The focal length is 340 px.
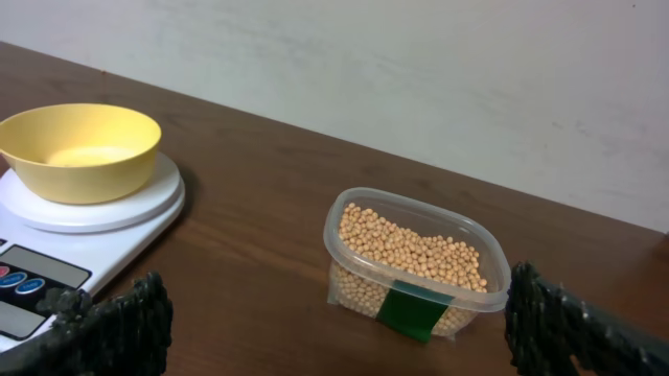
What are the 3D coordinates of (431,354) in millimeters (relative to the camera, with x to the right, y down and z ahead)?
(82, 139, 277)

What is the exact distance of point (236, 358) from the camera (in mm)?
241

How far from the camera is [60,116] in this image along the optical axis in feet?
1.034

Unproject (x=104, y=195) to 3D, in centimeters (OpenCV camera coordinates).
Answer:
(-18.7, 0.8, 27.6)

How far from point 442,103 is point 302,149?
241 mm

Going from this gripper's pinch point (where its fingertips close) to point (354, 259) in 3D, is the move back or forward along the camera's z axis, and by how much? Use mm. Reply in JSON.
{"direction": "forward", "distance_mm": 160}

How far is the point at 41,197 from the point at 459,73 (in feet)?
1.758

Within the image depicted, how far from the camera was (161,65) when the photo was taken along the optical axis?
1.969 ft

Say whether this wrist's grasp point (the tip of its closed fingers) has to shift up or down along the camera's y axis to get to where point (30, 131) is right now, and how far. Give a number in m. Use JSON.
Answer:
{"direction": "up", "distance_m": 0.083}

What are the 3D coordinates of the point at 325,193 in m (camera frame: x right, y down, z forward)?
(-0.008, 0.010, 0.448)

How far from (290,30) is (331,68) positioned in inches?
3.44

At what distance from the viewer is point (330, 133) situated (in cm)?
61.1

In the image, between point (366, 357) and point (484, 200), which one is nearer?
point (366, 357)

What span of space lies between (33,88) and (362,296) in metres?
0.604

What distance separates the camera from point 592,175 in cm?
57.2

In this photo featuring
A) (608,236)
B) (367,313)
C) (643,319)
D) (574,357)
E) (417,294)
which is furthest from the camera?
(608,236)

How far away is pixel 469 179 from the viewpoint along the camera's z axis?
1.917 ft

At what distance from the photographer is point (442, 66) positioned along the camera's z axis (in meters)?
0.525

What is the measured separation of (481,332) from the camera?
1.007 ft

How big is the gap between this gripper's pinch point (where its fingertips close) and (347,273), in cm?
17.8

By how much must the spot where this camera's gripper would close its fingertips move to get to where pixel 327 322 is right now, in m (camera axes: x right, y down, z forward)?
(-0.003, 0.079, 0.189)

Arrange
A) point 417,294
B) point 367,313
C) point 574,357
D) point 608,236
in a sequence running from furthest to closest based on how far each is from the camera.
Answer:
point 608,236 > point 367,313 > point 417,294 > point 574,357

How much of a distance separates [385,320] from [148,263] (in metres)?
0.211

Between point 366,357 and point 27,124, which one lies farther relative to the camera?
point 27,124

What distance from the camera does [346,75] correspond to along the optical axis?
0.556 metres

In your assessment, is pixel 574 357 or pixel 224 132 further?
pixel 224 132

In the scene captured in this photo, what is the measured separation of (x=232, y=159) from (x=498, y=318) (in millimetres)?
372
